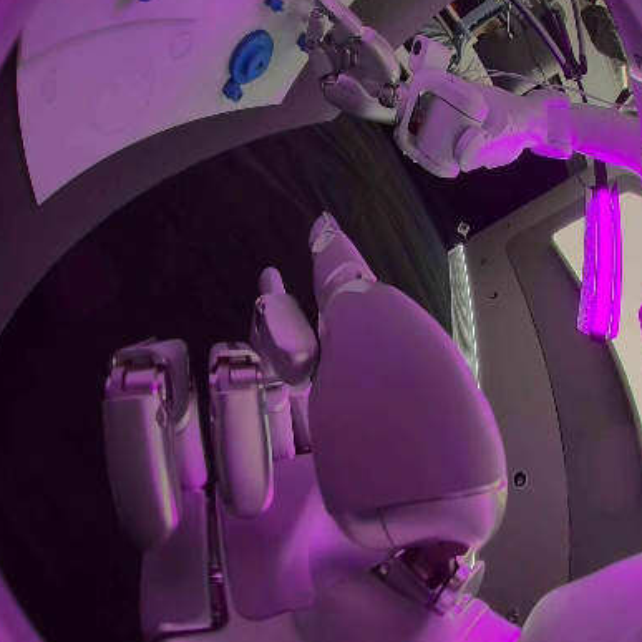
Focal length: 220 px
**Question:** Tell me whether the surface at <198, 118> is closer to the camera than the surface at <243, 125>.
**Answer:** Yes

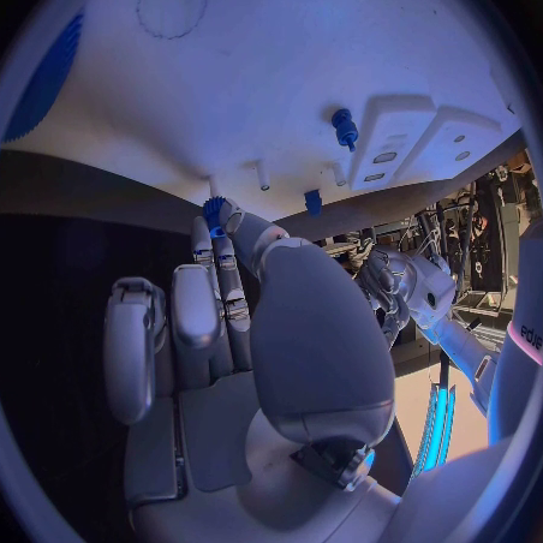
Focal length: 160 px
**Question:** Tell me whether the surface at <130, 194> is closer to the camera than the surface at <194, 112>.
**Answer:** No

